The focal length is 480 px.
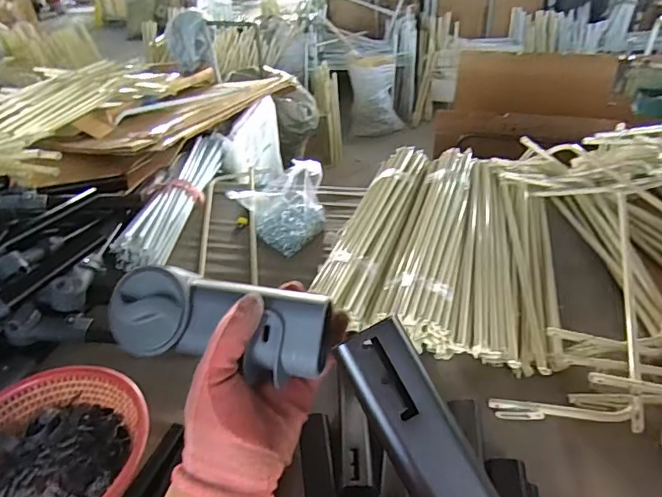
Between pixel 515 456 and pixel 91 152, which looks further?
pixel 91 152

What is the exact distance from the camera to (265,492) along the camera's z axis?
11.97 inches

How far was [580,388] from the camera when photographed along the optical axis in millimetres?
814

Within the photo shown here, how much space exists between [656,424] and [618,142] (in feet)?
2.680

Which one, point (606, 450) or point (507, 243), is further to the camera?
point (507, 243)

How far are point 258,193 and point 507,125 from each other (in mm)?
1330

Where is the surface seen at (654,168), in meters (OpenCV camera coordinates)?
(0.757, -0.189, 1.201)

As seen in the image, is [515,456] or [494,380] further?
[494,380]

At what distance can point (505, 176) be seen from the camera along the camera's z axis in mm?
1266

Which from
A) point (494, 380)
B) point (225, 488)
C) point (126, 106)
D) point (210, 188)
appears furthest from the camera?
point (126, 106)

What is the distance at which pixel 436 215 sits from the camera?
3.725 feet

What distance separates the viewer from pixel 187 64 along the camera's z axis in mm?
2299

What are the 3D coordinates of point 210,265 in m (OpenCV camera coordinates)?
(-0.293, 0.042, 1.157)

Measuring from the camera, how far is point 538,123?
7.055 feet

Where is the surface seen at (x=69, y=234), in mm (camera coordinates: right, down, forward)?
(-636, -34, 1134)

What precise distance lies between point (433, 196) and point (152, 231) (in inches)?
27.38

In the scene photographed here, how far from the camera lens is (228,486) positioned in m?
0.295

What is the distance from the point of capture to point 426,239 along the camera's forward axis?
106.9 centimetres

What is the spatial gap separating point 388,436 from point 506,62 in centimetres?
249.5

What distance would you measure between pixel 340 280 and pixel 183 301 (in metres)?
0.630

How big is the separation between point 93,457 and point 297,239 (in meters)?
0.648

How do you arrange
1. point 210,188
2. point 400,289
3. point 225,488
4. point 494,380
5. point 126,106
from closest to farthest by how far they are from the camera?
point 225,488, point 494,380, point 400,289, point 210,188, point 126,106

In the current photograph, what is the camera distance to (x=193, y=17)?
7.133 ft
